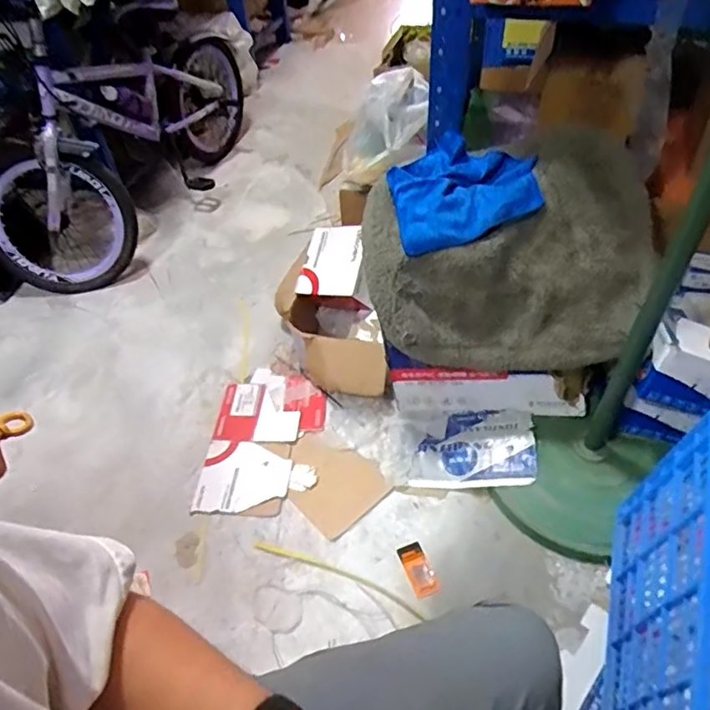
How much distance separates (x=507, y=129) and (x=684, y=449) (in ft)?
2.96

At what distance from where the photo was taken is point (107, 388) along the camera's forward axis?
56.99 inches

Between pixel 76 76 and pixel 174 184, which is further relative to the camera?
pixel 174 184

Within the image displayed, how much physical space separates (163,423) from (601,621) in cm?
104.1

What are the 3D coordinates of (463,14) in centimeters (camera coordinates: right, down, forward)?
(19.4, -60.9, 104.2)

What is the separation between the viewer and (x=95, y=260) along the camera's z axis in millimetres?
1616

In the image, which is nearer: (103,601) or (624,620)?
(103,601)

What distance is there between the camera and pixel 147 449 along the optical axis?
1.31m

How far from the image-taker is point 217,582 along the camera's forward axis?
1.13m

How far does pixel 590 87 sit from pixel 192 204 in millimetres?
1198

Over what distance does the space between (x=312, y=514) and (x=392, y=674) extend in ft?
2.34

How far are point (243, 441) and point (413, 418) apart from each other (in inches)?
15.33

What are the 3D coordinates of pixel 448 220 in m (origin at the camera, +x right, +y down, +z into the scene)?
(0.174, -0.248, 1.076)

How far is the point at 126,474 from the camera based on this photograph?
1270 mm

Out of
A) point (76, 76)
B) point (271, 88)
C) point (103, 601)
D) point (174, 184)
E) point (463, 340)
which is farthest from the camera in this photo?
point (271, 88)

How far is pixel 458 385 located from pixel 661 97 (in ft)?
2.15

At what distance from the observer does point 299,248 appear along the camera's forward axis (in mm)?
1816

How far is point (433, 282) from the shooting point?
1.10 meters

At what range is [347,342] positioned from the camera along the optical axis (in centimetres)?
133.6

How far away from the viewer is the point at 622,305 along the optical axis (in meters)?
1.07

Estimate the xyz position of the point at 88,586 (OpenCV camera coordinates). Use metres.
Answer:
(-0.166, 0.145, 0.364)

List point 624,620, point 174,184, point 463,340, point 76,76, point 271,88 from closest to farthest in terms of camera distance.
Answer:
point 624,620 < point 463,340 < point 76,76 < point 174,184 < point 271,88

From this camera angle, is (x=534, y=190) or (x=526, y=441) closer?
(x=534, y=190)
